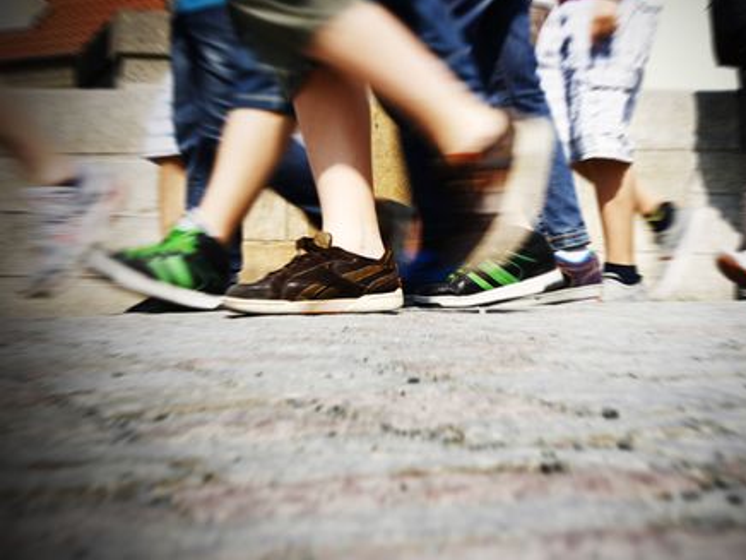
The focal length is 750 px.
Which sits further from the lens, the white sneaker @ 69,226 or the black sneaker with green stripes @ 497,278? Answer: the white sneaker
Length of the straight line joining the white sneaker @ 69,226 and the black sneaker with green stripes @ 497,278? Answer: approx. 89.7 cm
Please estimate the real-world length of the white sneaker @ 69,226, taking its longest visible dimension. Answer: approx. 30.5 cm
